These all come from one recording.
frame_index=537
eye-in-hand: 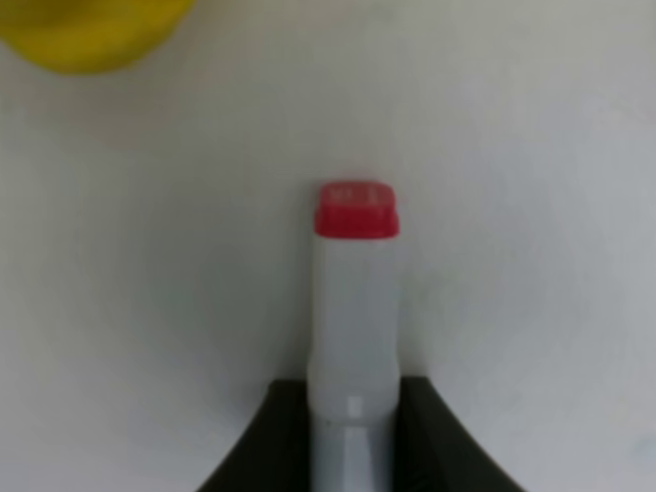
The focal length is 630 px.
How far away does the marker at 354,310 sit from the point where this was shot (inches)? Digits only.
4.1
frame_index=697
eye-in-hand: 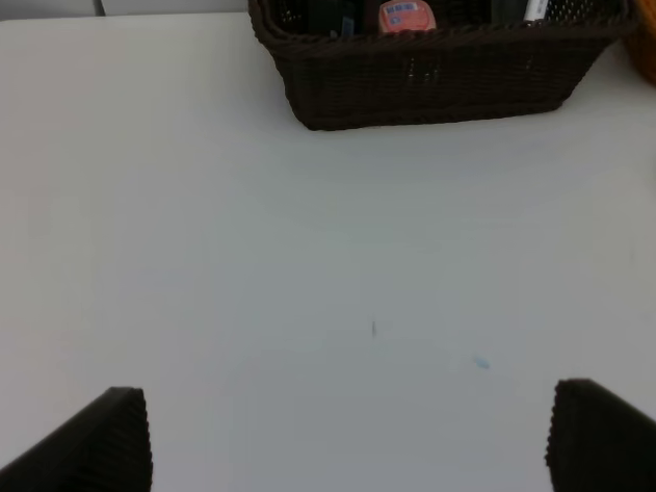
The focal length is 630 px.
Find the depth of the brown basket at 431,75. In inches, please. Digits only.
13.7
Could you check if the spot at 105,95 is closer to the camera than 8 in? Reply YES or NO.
NO
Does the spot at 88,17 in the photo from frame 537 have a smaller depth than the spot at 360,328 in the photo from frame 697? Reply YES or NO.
YES
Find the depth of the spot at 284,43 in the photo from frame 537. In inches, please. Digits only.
3.9
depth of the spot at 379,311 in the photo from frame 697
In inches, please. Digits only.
12.1
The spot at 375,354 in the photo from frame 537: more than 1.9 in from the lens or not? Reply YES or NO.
YES
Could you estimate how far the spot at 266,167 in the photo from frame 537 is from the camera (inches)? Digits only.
4.2
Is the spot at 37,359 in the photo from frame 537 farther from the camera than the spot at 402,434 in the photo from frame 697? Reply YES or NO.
NO
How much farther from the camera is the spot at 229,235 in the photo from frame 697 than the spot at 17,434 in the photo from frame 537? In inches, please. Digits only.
8.2
